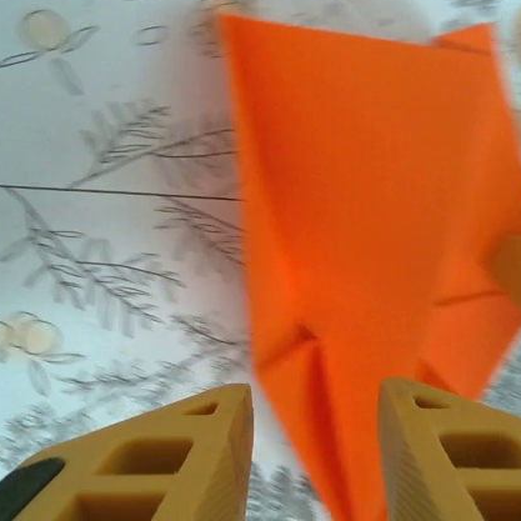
Question: Would a 3.7 cm advance of the TCP along its approach vector fall short of the orange paper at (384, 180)? True or false?
Answer: true

Question: If you want to line up with the orange paper, is it a left or a right move?
Answer: right

